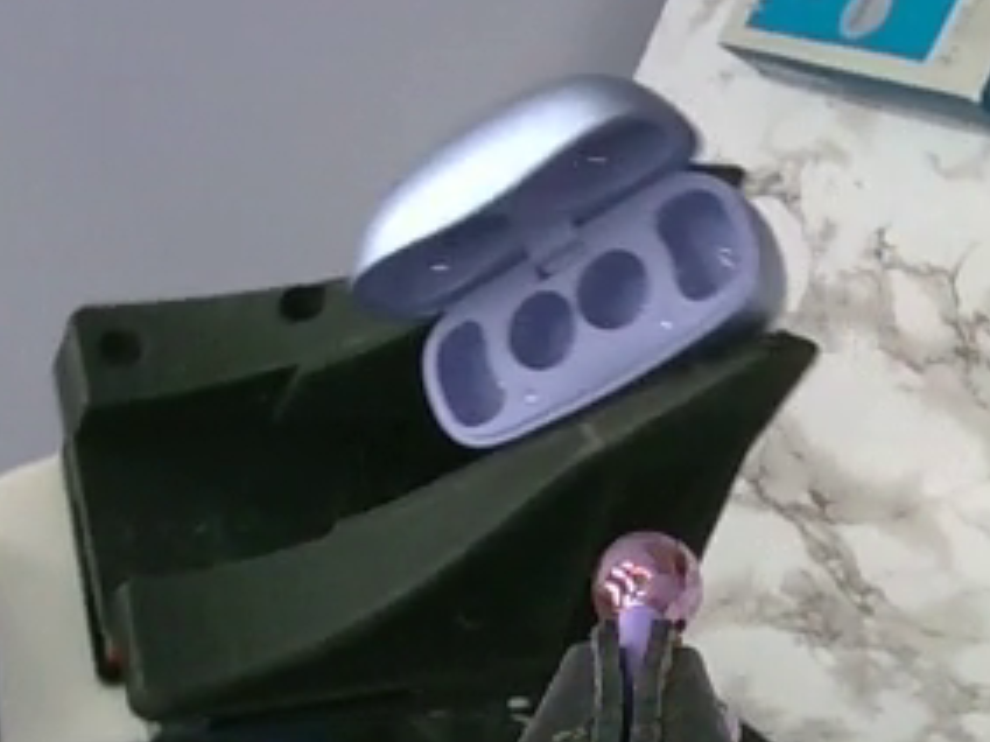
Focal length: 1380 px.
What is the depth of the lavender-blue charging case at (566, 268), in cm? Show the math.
Real span ≈ 4.6 cm
Edges: (490, 116), (624, 385)
Apparent span = √((624 - 490)² + (385 - 116)²) = 301 px
Depth = focal length · real span / apparent span = 1380 · 4.6 / 301 = 21.1 cm
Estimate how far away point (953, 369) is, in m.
0.56
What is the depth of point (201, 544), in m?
0.24
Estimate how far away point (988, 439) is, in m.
0.54
